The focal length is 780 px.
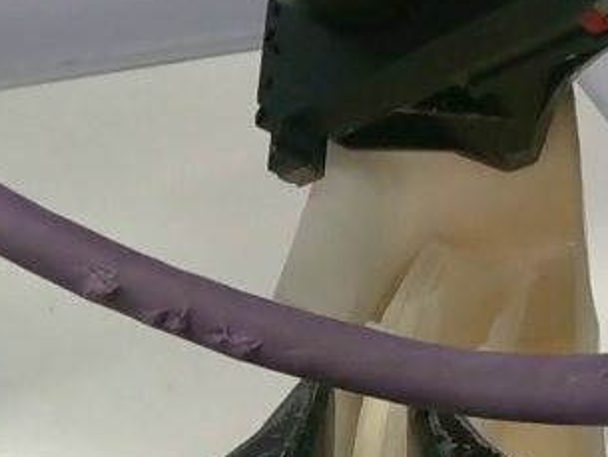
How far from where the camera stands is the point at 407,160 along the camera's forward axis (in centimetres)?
19.1

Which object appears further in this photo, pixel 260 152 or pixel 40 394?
pixel 260 152

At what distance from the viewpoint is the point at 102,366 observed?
0.53 m

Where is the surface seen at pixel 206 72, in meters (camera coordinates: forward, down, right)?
(0.707, -0.135, -0.083)

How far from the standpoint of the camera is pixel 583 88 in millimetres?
787

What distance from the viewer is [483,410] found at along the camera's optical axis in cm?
9.3

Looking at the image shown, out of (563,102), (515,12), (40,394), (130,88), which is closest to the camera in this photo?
(515,12)

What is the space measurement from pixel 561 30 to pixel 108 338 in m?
0.46

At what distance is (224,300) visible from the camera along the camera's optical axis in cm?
9.6

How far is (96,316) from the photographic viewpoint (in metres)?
0.55

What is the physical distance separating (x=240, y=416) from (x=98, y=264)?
17.28 inches

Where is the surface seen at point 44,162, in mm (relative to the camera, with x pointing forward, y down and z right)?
(622, -49, -195)

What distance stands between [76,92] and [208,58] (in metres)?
0.12

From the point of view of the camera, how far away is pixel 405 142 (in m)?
0.19

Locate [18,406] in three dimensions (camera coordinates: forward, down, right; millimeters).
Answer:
(501, 111, -177)

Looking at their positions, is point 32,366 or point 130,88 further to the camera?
point 130,88

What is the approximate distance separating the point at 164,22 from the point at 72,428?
16.66 inches

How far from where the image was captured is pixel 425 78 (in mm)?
140

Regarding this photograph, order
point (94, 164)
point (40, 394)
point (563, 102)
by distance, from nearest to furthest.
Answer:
point (563, 102) < point (40, 394) < point (94, 164)

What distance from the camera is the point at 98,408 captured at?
0.51 metres

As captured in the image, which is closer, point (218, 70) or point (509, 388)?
point (509, 388)

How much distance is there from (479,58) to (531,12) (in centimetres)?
1.4

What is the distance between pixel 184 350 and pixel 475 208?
0.38m
